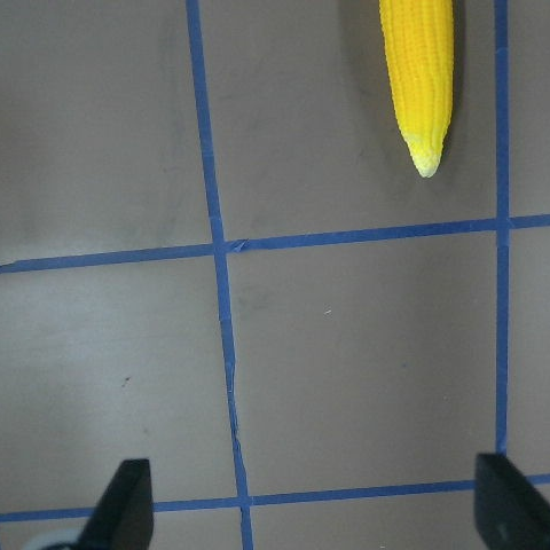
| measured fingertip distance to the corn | 12 inches |
